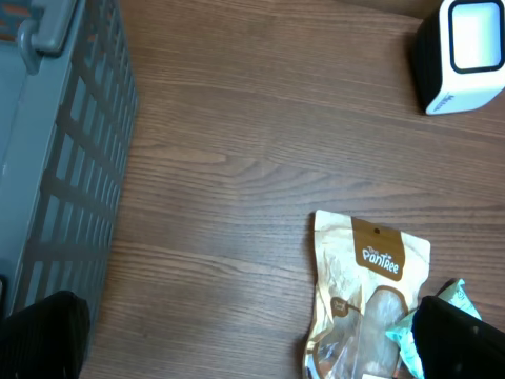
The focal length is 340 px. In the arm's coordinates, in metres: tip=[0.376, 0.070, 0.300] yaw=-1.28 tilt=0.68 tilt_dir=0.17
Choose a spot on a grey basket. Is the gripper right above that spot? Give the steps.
Grey basket: at (25, 158)
Where the gripper would land: (219, 278)
Error right in the image ≈ -0.088 m
Error up in the image ≈ 0.055 m
Image right, in the arm's axes = (cos(yaw), sin(yaw)) = (cos(-1.28), sin(-1.28)) = (0.287, -0.958)
Image up, in the arm's axes = (-sin(yaw), cos(yaw)) = (0.958, 0.287)
Move = error right × image right + error up × image up = -0.088 × (0.287, -0.958) + 0.055 × (0.958, 0.287) = (0.027, 0.100) m
Target = tip + move = (0.376, 0.070) + (0.027, 0.100) = (0.403, 0.170) m
Length of the move = √(0.027² + 0.100²) = 0.104 m
Lined up (within 0.02 m)? 0.104 ≥ 0.02, so no
